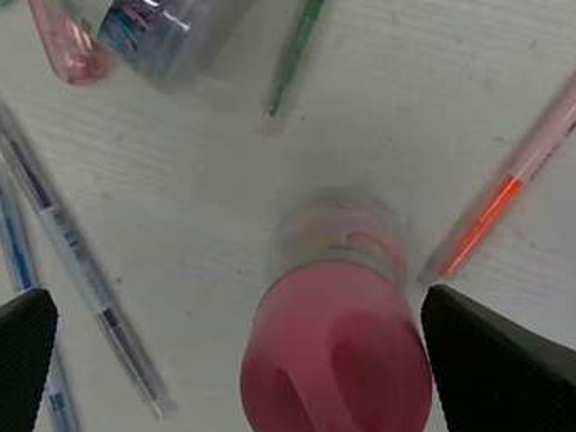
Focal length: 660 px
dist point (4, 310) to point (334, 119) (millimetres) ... 152
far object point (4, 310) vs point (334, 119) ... point (334, 119)
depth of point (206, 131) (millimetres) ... 253
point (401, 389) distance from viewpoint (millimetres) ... 139
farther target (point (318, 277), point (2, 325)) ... point (318, 277)
